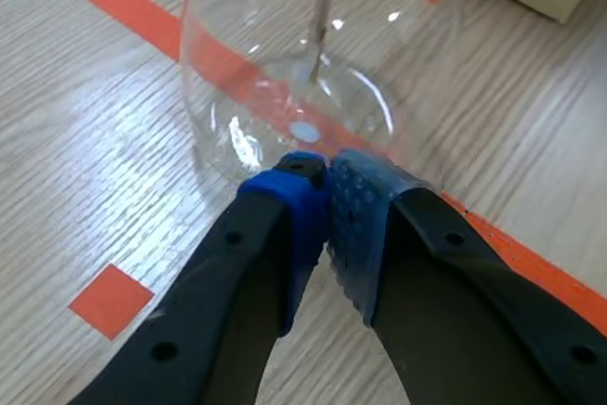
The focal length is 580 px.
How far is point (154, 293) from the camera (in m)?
0.196
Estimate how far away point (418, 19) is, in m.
0.171
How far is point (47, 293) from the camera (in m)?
0.194
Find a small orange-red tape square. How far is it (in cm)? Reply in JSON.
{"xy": [114, 297], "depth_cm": 19.5}
